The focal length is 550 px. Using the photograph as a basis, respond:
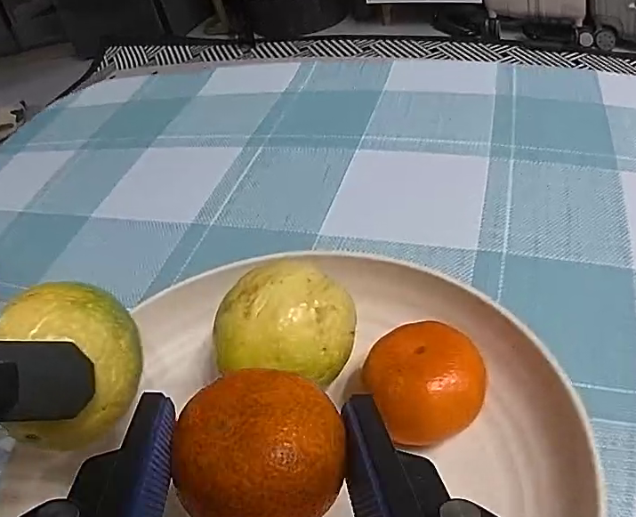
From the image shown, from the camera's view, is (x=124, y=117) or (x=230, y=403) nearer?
(x=230, y=403)

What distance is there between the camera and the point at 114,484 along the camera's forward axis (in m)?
0.082

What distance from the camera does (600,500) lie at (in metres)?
0.123

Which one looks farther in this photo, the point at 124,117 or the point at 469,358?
the point at 124,117

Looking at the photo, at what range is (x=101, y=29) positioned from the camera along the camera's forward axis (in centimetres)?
178.2

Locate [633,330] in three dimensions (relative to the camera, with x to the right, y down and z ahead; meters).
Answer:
(0.126, 0.027, 0.190)

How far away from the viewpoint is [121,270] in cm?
26.9

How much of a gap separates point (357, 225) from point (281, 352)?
0.362 ft

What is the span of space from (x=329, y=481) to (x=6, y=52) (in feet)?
8.942

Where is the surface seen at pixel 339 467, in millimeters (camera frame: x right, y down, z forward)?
(5, 44, 110)

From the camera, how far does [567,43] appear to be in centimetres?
127.3

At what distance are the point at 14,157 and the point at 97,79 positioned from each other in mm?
1461

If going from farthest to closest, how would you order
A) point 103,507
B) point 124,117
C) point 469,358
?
point 124,117
point 469,358
point 103,507

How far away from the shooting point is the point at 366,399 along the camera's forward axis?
0.118 m

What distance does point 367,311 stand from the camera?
20.7 centimetres

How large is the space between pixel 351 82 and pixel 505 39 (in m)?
1.203

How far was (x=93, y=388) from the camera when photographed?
12.8cm

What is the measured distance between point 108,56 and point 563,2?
1.488 metres

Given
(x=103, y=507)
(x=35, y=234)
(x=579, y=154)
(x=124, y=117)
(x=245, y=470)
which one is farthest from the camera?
(x=124, y=117)

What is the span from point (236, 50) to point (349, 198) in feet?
4.864

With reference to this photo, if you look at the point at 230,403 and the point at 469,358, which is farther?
the point at 469,358

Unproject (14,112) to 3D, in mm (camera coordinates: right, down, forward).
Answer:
(-1013, -509, 1599)

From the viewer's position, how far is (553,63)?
1.222 meters
